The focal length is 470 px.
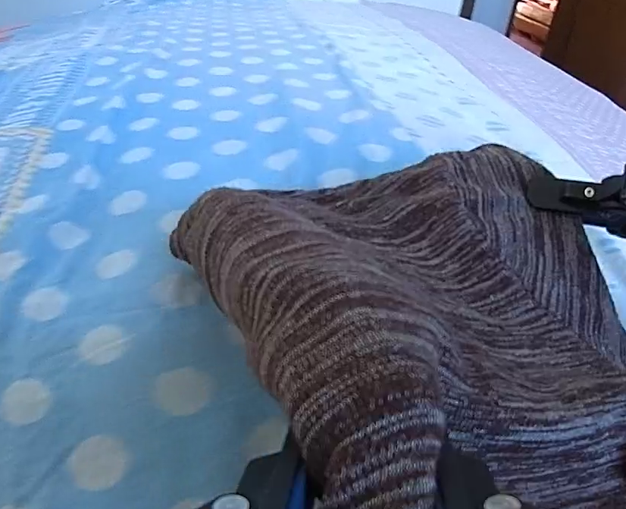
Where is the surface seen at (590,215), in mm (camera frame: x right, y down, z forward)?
(141, -23, 208)

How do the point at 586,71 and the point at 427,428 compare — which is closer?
the point at 427,428

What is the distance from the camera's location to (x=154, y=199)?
1.160ft

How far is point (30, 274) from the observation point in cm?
27.5

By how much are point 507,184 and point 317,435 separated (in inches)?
7.21

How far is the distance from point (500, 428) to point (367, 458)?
7.1cm

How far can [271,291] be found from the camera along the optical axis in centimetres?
12.9

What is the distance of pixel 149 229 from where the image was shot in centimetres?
32.4

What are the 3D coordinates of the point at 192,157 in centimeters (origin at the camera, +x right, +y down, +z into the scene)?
(-11.0, -8.9, 40.7)

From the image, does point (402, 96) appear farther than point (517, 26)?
No

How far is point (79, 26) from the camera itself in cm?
84.8

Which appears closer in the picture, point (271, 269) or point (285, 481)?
point (285, 481)

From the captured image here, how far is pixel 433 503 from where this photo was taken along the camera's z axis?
0.261 feet

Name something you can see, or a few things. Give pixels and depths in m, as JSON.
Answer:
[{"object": "bed", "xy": [92, 209], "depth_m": 0.336}, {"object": "brown knit garment", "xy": [417, 331], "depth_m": 0.115}]

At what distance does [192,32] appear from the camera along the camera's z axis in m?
0.766

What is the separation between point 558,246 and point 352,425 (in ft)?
0.528

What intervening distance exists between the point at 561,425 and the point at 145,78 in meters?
0.601

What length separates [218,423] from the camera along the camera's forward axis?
0.212 m
